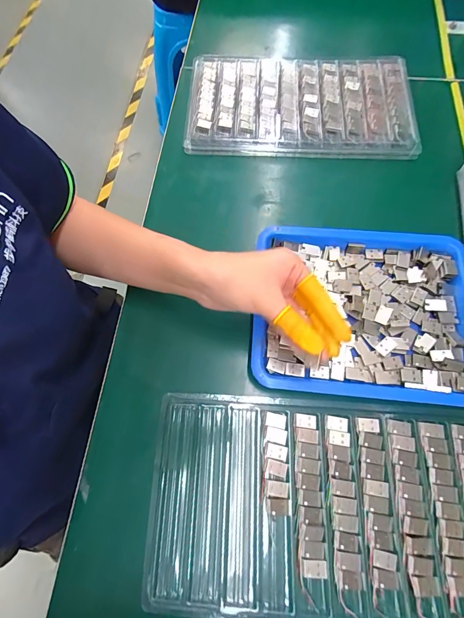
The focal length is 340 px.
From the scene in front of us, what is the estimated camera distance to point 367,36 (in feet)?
2.047

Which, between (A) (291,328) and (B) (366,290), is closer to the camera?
(A) (291,328)

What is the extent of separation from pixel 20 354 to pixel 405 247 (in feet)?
1.224

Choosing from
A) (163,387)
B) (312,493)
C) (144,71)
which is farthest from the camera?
(144,71)

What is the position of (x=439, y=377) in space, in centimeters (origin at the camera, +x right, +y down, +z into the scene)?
(18.8, 6.1, 33.0)

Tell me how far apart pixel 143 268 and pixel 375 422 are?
0.254 meters

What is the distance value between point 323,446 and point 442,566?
118mm

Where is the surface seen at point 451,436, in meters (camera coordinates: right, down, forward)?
(0.193, 0.111, 0.324)

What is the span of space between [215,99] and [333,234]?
0.264 meters

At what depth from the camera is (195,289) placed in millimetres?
285

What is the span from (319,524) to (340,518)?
19 millimetres

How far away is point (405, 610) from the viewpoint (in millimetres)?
283

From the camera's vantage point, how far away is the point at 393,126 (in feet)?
1.426

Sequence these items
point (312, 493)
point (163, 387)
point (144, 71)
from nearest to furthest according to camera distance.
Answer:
point (312, 493)
point (163, 387)
point (144, 71)

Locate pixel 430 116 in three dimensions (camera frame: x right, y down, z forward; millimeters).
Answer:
(268, -268, 466)

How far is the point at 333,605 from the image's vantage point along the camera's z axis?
282mm

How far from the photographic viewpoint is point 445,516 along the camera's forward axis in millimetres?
301

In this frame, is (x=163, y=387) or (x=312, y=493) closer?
(x=312, y=493)

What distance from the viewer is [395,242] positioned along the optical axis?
37.0cm

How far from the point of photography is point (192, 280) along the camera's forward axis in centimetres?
28.1

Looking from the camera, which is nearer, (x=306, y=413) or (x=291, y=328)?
(x=291, y=328)

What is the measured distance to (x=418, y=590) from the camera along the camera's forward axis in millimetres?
285

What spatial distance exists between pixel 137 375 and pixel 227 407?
0.099m
